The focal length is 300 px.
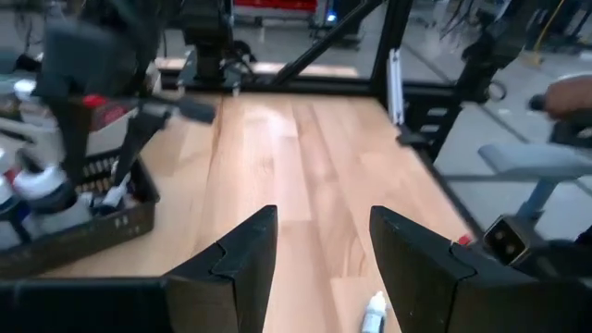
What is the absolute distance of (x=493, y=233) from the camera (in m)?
0.343

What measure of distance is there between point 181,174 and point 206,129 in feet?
0.399

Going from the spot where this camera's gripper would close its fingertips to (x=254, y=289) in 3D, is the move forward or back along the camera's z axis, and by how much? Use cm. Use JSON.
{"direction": "back", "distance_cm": 3.4}

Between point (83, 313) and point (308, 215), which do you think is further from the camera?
point (308, 215)

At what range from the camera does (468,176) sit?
1.919 meters

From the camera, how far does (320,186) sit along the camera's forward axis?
1.385 feet

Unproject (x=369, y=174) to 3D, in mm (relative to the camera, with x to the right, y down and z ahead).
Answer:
(108, 8, 456)

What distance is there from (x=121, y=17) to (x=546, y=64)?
18.522 ft

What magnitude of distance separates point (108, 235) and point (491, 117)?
3.109 meters

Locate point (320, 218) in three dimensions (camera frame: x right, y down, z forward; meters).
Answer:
(0.027, 0.061, 0.372)

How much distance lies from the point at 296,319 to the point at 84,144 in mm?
249

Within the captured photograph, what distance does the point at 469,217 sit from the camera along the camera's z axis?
404 mm

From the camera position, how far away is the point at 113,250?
1.006 feet

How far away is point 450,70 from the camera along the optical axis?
11.567ft

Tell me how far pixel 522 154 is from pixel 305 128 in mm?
503

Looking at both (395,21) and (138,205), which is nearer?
(138,205)

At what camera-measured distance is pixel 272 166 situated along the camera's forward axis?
44.5 cm

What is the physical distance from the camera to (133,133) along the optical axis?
0.268 meters

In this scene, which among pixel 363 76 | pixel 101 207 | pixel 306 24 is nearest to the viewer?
pixel 101 207

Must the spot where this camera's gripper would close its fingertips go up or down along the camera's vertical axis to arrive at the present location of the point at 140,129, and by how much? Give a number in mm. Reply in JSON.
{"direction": "up", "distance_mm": 55}

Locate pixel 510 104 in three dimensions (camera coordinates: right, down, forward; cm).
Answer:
(213.0, -65.5, 298.3)

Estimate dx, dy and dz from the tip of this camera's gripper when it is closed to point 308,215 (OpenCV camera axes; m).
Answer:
(0.002, 0.039, 0.265)

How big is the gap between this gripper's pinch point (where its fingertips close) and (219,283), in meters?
0.059

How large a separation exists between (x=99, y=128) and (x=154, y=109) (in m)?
0.181

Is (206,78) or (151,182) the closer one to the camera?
(151,182)

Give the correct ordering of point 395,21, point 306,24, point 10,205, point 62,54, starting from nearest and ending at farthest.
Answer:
1. point 62,54
2. point 10,205
3. point 395,21
4. point 306,24

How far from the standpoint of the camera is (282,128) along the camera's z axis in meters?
0.536
